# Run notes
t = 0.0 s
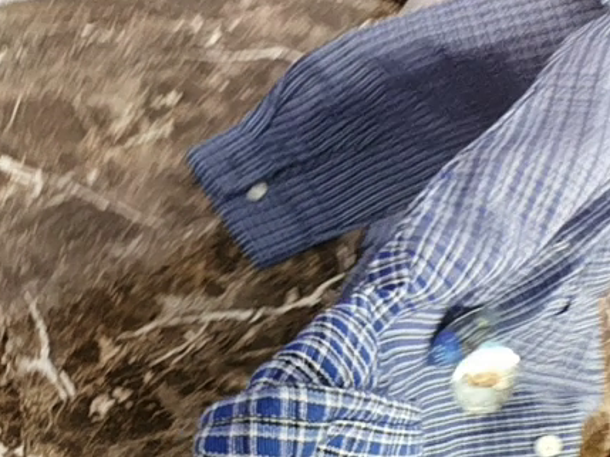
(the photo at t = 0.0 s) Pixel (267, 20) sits 52 centimetres from the camera.
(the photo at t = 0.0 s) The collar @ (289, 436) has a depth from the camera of 9 centimetres.
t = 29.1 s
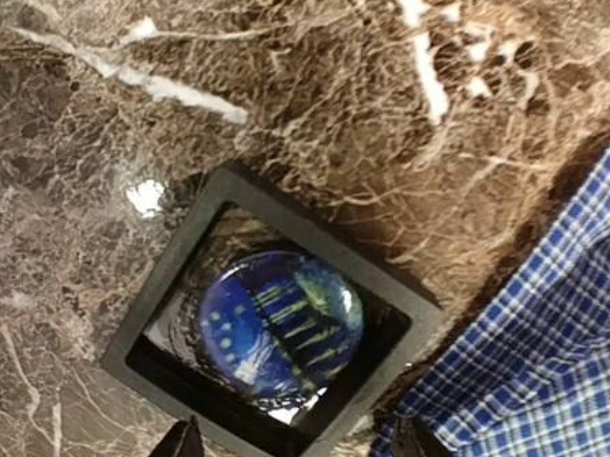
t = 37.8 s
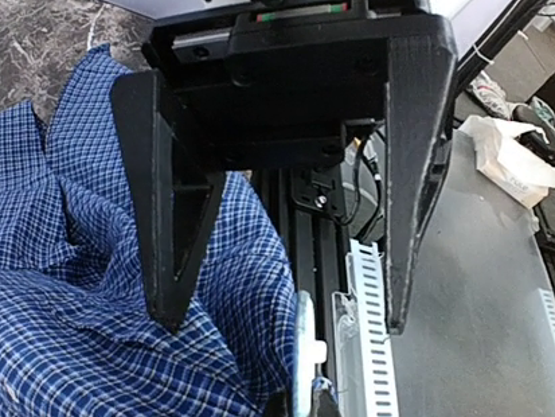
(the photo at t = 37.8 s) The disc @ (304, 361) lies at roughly 9 centimetres from the camera.
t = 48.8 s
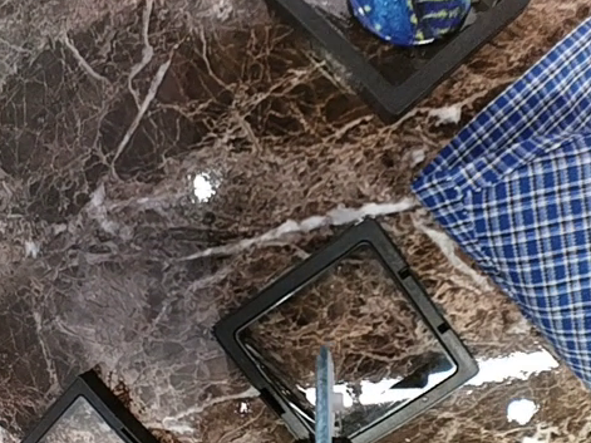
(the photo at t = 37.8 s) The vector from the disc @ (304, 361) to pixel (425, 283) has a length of 48 centimetres.
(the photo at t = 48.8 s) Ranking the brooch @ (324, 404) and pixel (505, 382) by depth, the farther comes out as pixel (505, 382).
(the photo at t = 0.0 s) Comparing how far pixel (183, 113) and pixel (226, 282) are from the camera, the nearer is pixel (226, 282).
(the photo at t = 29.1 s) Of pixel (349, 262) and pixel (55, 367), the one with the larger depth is pixel (55, 367).
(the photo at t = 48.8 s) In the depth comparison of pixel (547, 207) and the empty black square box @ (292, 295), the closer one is pixel (547, 207).
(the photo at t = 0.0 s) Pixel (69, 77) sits 35 centimetres from the camera.
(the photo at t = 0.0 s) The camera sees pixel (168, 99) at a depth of 39 centimetres.
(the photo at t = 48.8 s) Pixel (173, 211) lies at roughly 16 centimetres from the camera.
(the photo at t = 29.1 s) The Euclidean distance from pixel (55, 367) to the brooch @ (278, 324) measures 9 centimetres.
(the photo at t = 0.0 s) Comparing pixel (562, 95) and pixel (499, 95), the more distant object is pixel (499, 95).
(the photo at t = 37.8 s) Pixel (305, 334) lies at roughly 9 centimetres from the camera.
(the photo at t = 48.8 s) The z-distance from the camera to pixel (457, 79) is 14 centimetres.
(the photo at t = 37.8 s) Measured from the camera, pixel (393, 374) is 44 centimetres away.
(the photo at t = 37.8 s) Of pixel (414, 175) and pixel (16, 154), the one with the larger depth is pixel (16, 154).
